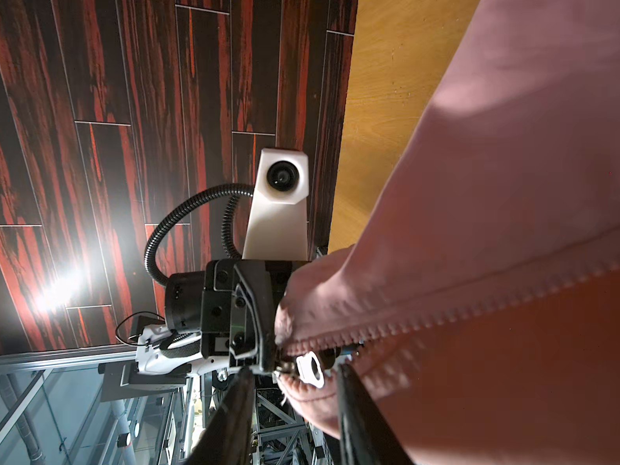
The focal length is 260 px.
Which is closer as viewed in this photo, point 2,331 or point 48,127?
point 48,127

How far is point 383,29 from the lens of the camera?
478 mm

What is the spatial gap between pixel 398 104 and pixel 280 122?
32.3 centimetres

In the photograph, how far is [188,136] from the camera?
0.617 m

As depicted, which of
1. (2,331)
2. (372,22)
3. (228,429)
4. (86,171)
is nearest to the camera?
(228,429)

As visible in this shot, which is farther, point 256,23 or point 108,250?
point 108,250

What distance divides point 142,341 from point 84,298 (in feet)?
1.646

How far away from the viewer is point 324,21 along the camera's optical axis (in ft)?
2.031

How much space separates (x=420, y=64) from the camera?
1.288 feet

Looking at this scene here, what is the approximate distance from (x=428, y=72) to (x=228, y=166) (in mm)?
477

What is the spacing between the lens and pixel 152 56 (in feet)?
1.776

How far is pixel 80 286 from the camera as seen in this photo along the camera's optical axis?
0.666 m

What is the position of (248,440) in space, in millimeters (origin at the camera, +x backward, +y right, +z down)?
(-95, -23, 71)

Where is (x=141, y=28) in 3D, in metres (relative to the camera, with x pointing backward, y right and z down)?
(-0.520, -0.354, -0.400)

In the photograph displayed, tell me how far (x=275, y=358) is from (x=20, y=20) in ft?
2.546

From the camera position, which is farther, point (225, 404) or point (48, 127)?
point (48, 127)

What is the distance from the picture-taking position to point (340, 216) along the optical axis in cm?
66.6

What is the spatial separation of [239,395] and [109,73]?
70.7cm

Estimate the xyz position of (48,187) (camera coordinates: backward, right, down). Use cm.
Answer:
(-56.7, -61.0, -9.8)

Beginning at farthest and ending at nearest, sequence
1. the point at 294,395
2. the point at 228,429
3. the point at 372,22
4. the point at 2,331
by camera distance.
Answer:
the point at 2,331 > the point at 372,22 > the point at 294,395 > the point at 228,429

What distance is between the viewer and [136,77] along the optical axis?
0.546 m

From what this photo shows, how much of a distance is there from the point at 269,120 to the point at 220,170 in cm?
17.4

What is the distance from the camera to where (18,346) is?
675 millimetres
